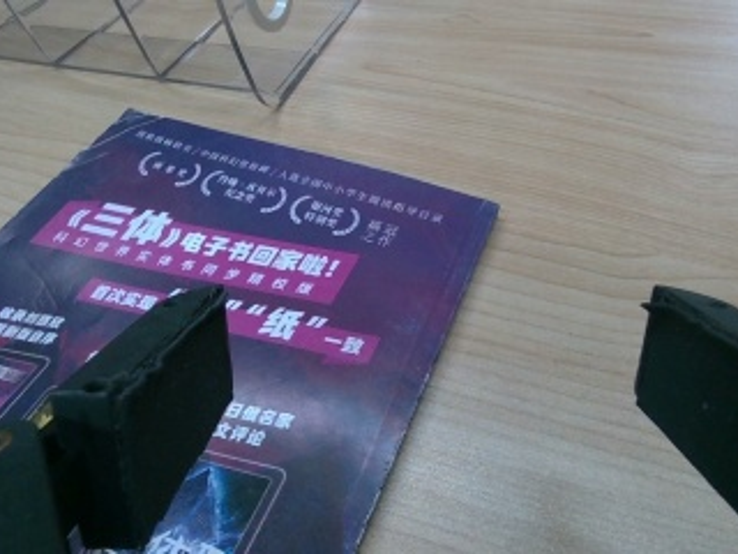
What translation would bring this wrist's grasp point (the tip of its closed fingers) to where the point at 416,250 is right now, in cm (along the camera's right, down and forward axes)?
(0.4, -1.6, 7.1)

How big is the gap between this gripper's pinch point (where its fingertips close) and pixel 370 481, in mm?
59

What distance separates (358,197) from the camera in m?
0.201

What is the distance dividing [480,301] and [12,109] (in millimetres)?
287

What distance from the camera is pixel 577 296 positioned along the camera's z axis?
6.77 inches

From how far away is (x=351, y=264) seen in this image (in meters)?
0.183

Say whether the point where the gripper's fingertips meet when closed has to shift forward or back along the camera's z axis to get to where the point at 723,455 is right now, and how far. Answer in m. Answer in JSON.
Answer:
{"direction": "back", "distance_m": 0.040}

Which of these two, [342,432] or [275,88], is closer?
[342,432]

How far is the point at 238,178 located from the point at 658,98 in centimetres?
19.6

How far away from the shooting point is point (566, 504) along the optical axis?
13.4 centimetres

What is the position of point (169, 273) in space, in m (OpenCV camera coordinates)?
(-0.074, -0.001, 0.190)

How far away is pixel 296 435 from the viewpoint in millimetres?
148

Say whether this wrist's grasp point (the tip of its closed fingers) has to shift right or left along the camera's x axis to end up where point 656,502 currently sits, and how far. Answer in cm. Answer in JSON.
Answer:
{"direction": "right", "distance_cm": 6.4}

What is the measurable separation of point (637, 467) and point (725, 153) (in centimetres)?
14.4

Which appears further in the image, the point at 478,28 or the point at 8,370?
the point at 478,28

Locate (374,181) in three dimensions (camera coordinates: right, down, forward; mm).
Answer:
(3, -39, 205)

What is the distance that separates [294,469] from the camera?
0.469ft

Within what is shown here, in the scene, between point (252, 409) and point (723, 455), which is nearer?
point (723, 455)

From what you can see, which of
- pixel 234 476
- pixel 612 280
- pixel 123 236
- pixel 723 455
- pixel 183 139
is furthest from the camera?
pixel 183 139

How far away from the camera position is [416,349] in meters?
0.160

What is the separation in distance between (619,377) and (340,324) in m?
0.090

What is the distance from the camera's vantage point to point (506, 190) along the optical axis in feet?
0.673

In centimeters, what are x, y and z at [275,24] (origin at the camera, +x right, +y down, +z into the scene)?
(-4.4, -12.1, 24.0)

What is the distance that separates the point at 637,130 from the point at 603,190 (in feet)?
0.140

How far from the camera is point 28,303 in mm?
190

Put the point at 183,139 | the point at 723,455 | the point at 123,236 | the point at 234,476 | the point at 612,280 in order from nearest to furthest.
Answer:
the point at 723,455 → the point at 234,476 → the point at 612,280 → the point at 123,236 → the point at 183,139

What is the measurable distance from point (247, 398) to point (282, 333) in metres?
0.024
